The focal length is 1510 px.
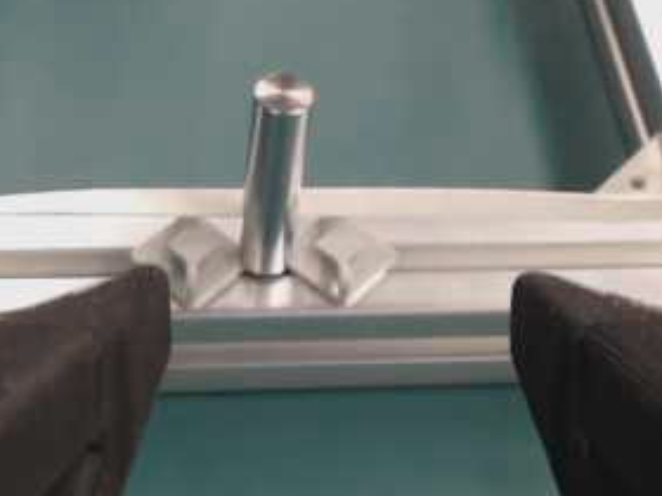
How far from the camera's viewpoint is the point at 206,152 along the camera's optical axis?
1.269 feet

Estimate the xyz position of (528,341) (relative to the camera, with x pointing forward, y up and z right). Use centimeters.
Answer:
(16.2, -1.0, 2.1)

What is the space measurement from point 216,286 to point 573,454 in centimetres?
18.1

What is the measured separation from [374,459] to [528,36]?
0.495 ft

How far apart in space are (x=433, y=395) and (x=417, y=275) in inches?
1.19

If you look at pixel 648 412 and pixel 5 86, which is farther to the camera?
pixel 5 86

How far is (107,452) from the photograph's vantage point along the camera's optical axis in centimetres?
14.2

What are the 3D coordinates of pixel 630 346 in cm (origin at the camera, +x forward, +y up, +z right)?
(13.1, -0.9, 2.6)

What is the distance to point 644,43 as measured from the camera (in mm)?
396

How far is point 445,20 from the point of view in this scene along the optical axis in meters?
0.43

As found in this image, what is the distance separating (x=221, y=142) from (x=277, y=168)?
9.0cm

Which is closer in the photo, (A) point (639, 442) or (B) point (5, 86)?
(A) point (639, 442)

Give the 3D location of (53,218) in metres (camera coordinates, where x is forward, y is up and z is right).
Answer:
(0.330, 0.007, -0.061)

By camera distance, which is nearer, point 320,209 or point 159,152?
point 320,209

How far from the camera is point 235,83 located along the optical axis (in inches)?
15.90

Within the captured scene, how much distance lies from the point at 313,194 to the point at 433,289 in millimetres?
35

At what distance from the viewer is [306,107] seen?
0.29 meters

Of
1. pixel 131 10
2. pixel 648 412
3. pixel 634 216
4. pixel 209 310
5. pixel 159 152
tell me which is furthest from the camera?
pixel 131 10

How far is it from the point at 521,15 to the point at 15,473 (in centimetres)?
34.9

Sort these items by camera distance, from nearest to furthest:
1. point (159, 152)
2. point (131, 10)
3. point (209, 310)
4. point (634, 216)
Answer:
point (209, 310)
point (634, 216)
point (159, 152)
point (131, 10)

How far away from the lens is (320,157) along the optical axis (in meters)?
0.39

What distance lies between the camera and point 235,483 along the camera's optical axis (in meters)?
0.33

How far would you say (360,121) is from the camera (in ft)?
1.31
